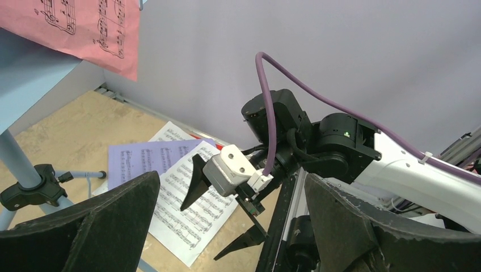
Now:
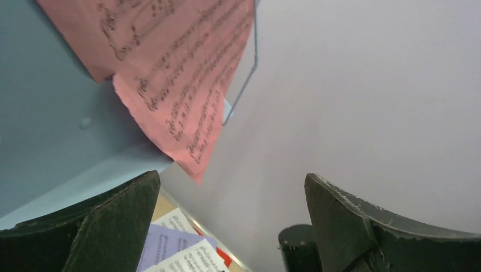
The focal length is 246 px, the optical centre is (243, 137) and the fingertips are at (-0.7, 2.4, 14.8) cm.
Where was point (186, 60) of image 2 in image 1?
out of view
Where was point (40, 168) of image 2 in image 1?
out of view
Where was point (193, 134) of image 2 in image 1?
[95, 25]
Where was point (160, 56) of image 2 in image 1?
out of view
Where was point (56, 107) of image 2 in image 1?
out of view
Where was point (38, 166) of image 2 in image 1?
out of view
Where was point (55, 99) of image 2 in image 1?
out of view
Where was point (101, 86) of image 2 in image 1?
out of view
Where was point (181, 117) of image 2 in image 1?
[63, 5]
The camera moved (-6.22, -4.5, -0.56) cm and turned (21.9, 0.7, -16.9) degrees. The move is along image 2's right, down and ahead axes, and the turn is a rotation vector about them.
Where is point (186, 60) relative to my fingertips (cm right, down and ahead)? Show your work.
Same point in image 1: out of view, so can't triangulate
Depth ≈ 21.5 cm
Right of the camera = (x - centre x) * depth / focal length = (186 - 243) * 21.5 / 246 = -5.0 cm
Down from the camera = (y - centre y) * depth / focal length = (60 - 137) * 21.5 / 246 = -6.7 cm
Offset = (right, down, depth) - fingertips = (-5.0, -6.7, 21.5) - (-0.7, 2.4, 14.8) = (-4.3, -9.1, 6.7) cm
Between the fingers? no
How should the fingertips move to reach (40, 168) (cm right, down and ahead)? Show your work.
Same point in image 1: out of view, so can't triangulate
Depth ≈ 14.7 cm
Right of the camera ≈ -12.3 cm
Down from the camera ≈ 1.9 cm
Offset = (right, down, depth) - fingertips = (-12.3, 1.9, 14.7) - (-0.7, 2.4, 14.8) = (-11.6, -0.5, -0.1) cm
Between the fingers? no
